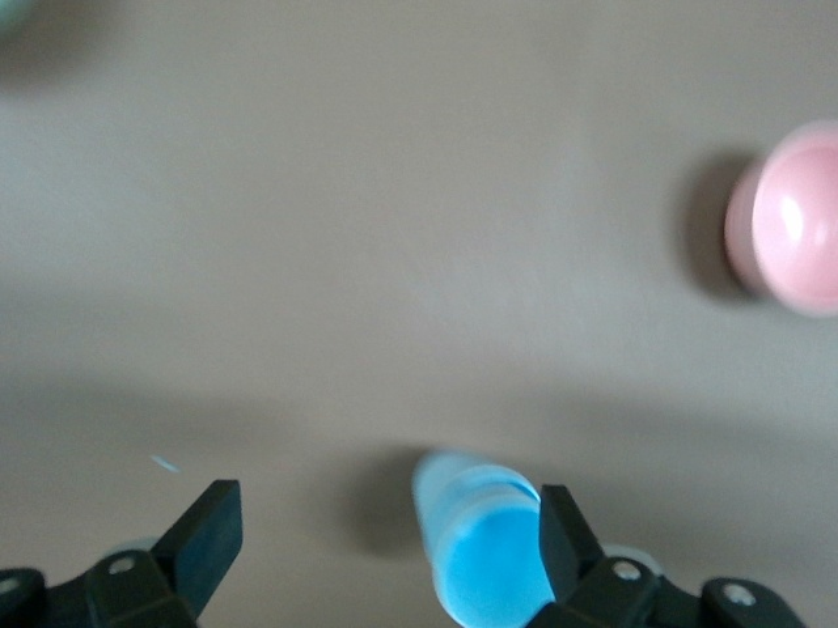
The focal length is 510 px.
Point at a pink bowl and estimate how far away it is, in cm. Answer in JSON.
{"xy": [781, 223], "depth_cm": 43.0}
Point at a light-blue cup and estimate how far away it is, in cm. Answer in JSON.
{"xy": [478, 504], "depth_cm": 28.8}
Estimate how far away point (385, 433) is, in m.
0.372
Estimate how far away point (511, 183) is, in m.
0.384
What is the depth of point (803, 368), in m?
0.455
